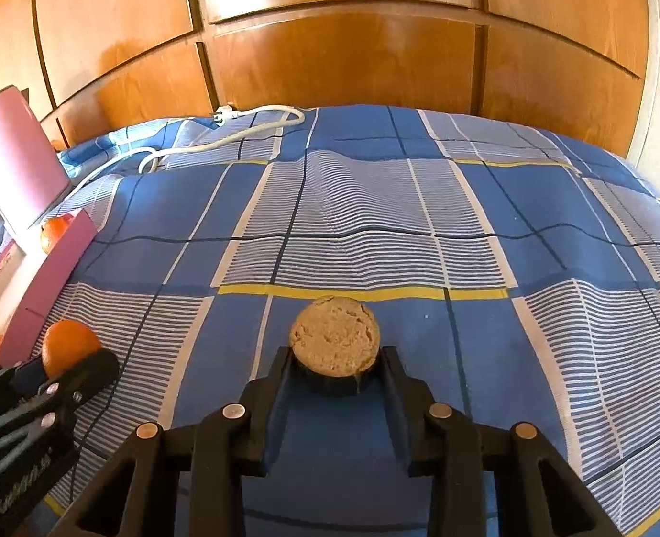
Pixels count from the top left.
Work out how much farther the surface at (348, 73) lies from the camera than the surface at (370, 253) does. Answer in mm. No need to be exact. 167
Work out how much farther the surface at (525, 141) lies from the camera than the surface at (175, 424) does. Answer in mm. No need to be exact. 171
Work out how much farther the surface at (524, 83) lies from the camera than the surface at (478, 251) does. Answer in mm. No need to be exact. 139
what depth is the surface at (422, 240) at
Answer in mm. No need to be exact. 169
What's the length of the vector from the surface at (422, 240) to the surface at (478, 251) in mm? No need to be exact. 35
